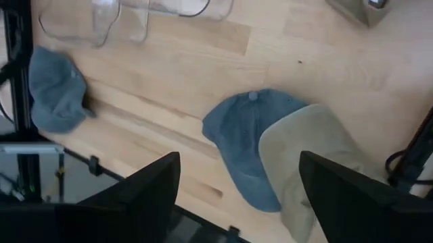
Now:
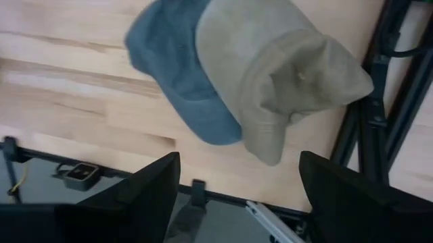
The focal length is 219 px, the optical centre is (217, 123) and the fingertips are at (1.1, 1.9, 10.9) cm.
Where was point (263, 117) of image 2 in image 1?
[300, 210]
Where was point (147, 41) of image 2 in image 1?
[221, 129]
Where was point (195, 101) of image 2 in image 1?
[247, 175]
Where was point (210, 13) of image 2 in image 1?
[274, 129]
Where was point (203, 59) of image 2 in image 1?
[263, 156]
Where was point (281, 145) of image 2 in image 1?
[309, 233]
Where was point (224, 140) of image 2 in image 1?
[265, 209]
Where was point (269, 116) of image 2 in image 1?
[306, 212]
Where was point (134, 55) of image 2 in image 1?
[206, 129]
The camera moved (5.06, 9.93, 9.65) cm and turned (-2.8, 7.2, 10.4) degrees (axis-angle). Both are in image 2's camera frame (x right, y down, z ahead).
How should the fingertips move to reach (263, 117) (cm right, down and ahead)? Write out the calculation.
Same point in image 1: (300, 210)
Lens distortion: small
Corrected for the turn = (300, 210) rotated by (2.8, -7.2, -10.4) degrees = (281, 182)
Shift in y = 182 − 117 = 65 px
Pixels from centre = 182 − 123 = 59 px
Depth = (focal length × move down − pixels from centre × move ahead) ÷ shift = (219 × 9.93 − 59 × 9.65) ÷ 65 = (2174.67 − 569.35) ÷ 65 = 1605.32 ÷ 65 = 24.7 cm
Right of the camera = (x − centre x) × depth ÷ focal length = (263 − 217) × 24.7 ÷ 219 = 5.2 cm
Down from the camera = (y − centre y) × depth ÷ focal length = (117 − 123) × 24.7 ÷ 219 = -0.7 cm
Offset = (right, down, depth) − fingertips = (5.2, -0.7, 24.7) − (1.1, 1.9, 10.9) = (4.1, -2.6, 13.8) cm
Would the fingertips close on that exact spot? no
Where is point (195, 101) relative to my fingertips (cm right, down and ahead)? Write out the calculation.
Same point in image 1: (247, 175)
Lens distortion: small
Corrected for the turn = (247, 175) rotated by (2.8, -7.2, -10.4) degrees = (227, 160)
Shift in y = 160 − 101 = 59 px
Pixels from centre = 160 − 123 = 37 px
Depth = (focal length × move down − pixels from centre × move ahead) ÷ shift = (219 × 9.93 − 37 × 9.65) ÷ 59 = (2174.67 − 357.05) ÷ 59 = 1817.62 ÷ 59 = 30.8 cm
Right of the camera = (x − centre x) × depth ÷ focal length = (195 − 217) × 30.8 ÷ 219 = -3.1 cm
Down from the camera = (y − centre y) × depth ÷ focal length = (101 − 123) × 30.8 ÷ 219 = -3.1 cm
Offset = (right, down, depth) − fingertips = (-3.1, -3.1, 30.8) − (1.1, 1.9, 10.9) = (-4.2, -5.0, 19.9) cm
Would the fingertips close on that exact spot? no
